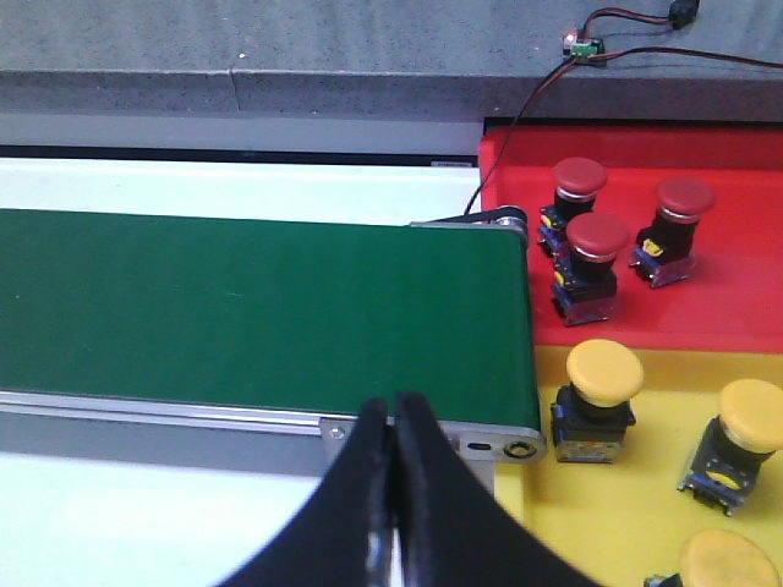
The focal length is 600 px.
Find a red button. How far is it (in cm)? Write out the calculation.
Location: (578, 174)
Edges: (554, 176), (606, 176)
Span in the image = 606 − 554 = 52 px
Real span ≈ 3.4 cm
Depth = focal length × real span ÷ span in the image = 600 × 3.4 ÷ 52 = 39.2 cm
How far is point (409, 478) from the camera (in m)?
0.084
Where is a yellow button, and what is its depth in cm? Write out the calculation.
Location: (604, 369)
Edges: (584, 341), (627, 400)
Span in the image = √((627 − 584)² + (400 − 341)²) = 73 px
Real span ≈ 3.7 cm
Depth = focal length × real span ÷ span in the image = 600 × 3.7 ÷ 73 = 30.4 cm
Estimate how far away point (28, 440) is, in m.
0.380
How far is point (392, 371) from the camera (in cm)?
32.3
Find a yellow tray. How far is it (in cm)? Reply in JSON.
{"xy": [618, 520], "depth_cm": 32.8}
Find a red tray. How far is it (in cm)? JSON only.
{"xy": [727, 308], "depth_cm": 43.0}
